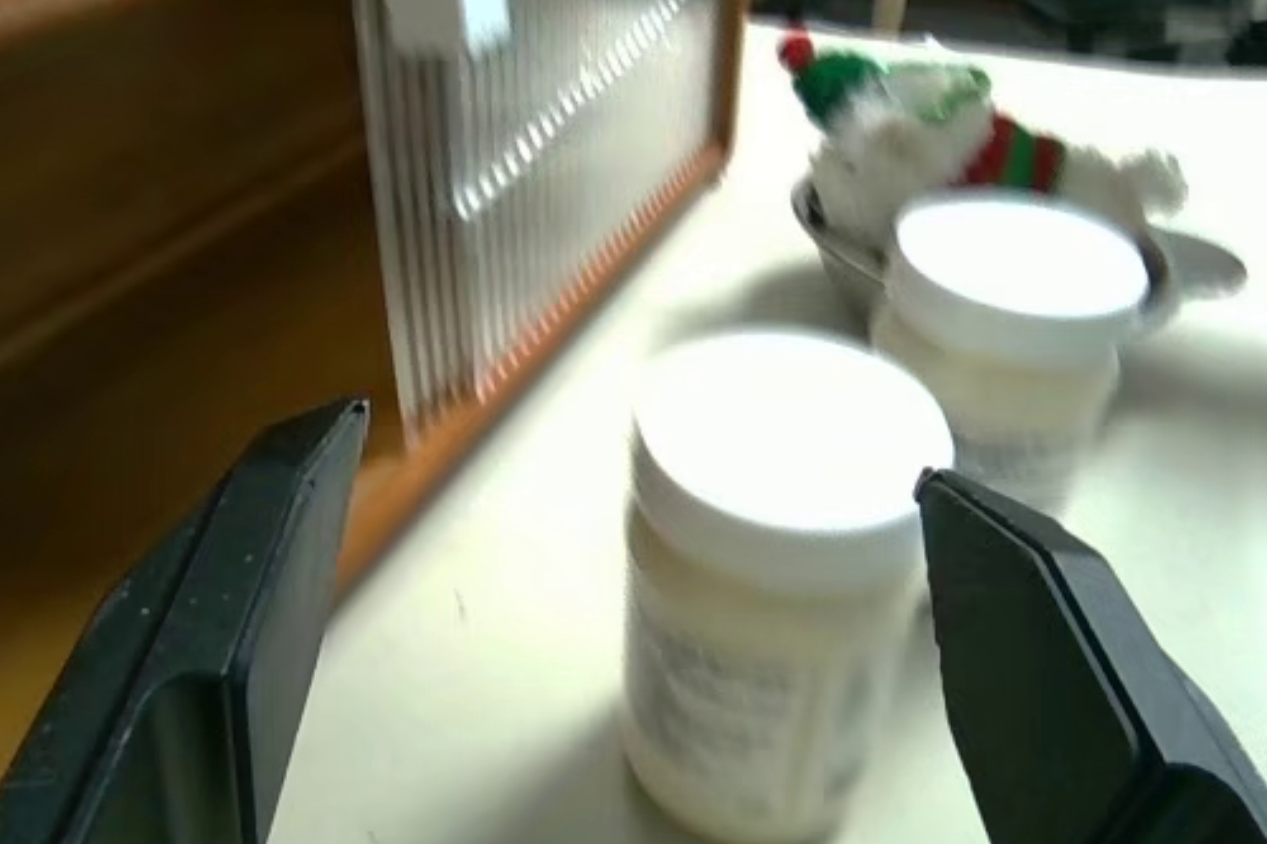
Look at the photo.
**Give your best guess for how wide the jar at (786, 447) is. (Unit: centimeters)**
5 centimeters

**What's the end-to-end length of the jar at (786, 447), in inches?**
4 inches

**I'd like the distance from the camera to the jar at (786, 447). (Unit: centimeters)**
17 centimeters

